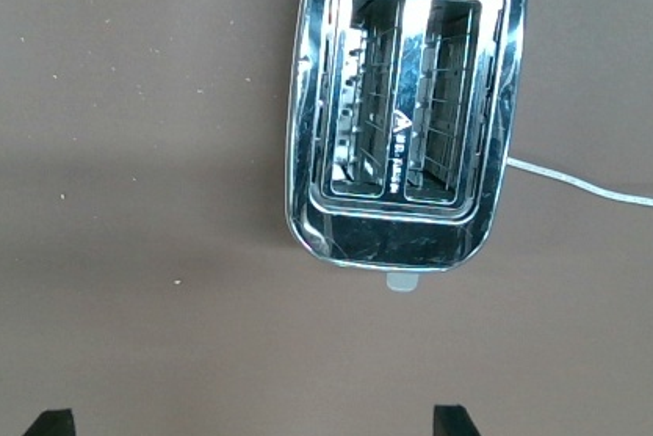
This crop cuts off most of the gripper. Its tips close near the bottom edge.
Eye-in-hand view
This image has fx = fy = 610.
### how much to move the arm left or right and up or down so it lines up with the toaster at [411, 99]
right by 93 mm / up by 97 mm

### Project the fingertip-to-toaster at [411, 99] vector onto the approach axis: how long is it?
267 mm

